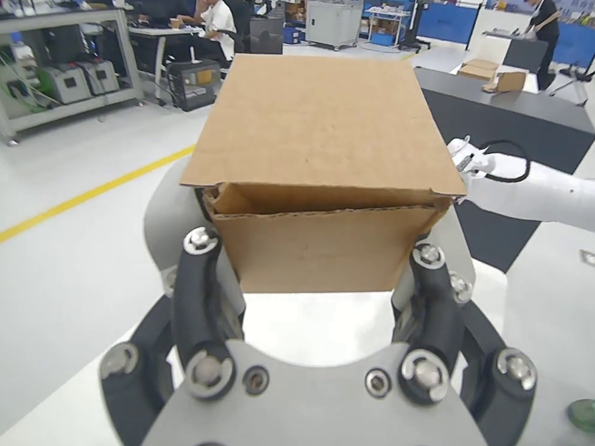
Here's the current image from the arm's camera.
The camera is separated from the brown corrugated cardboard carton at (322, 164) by three inches.
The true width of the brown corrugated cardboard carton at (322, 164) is three inches.
